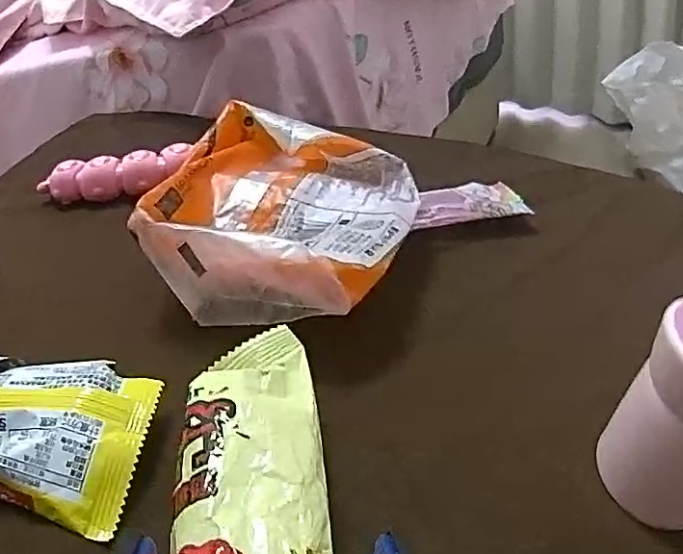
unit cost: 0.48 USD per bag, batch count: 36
<question>What's the depth to the point at <429, 499>?</question>
<answer>Maybe 0.186 m.</answer>
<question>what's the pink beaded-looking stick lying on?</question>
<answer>the dark brown surface</answer>
<question>What's the length of the vector from the point at <8, 517> to the yellow packet at <13, 440>?</question>
<answer>The distance is about 0.028 m.</answer>
<question>what depth is the yellow packet at <13, 440> at</question>
<answer>Depth: 0.179 m.</answer>
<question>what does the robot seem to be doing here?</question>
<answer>It looks like it's picking up or tidying snack packets and wrappers on a table.</answer>
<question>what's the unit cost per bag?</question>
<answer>0.48 USD</answer>
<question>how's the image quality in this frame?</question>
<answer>a bit soft and grainy</answer>
<question>What's the distance from my viewpoint to the point at <30, 227>?</question>
<answer>Somewhere near 0.333 m.</answer>
